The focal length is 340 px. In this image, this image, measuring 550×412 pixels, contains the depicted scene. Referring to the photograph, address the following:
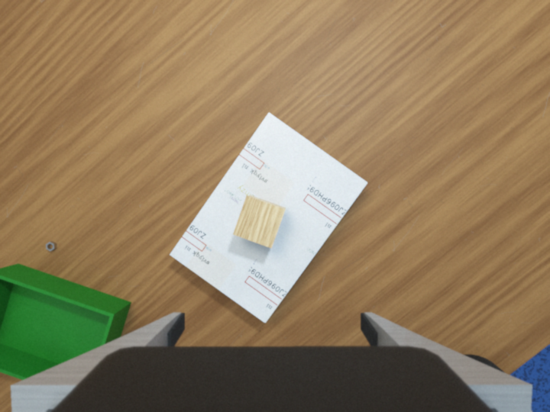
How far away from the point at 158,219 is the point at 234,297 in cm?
12.7

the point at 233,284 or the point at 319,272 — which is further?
the point at 319,272

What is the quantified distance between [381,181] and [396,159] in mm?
29

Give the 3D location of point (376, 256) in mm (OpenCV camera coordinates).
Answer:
(115, 57, 379)

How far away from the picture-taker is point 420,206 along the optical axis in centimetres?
37.4

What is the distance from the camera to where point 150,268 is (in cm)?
39.0

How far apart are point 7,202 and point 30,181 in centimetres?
3.9

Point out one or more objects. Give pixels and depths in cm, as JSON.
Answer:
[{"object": "tray", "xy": [51, 320], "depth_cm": 39.4}, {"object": "book", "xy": [302, 230], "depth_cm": 34.6}, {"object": "nut", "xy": [50, 248], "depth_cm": 39.1}, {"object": "cube", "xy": [259, 220], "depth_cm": 30.9}]

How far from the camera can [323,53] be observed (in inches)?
14.63

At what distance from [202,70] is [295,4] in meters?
0.126

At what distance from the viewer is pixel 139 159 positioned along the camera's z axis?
0.385 meters

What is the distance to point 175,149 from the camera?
15.07 inches

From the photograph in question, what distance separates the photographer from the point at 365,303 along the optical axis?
0.381m

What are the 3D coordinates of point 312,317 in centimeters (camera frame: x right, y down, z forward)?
(4.3, 12.8, 38.4)

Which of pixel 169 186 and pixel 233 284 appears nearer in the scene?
pixel 233 284

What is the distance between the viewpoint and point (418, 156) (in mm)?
372

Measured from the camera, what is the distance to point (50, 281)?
377 millimetres
